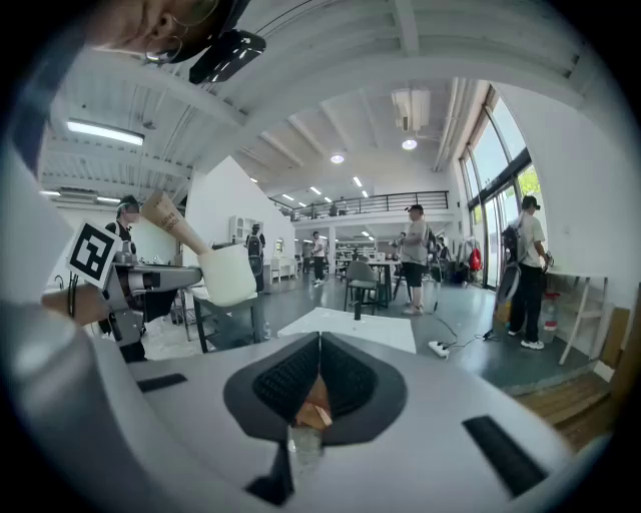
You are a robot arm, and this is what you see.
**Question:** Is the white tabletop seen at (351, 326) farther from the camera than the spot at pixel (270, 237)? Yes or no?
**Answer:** No

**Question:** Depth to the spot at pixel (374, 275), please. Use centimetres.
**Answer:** The camera is 197.9 cm from the spot at pixel (374, 275).

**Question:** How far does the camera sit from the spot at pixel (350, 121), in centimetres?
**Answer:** Estimated at 486.1 cm.

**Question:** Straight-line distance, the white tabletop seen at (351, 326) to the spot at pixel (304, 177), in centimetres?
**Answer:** Around 897.8 cm, point to point.

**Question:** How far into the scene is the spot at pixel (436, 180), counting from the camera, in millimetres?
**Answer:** Roughly 5417 mm from the viewpoint.

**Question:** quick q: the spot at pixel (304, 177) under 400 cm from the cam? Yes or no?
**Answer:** No

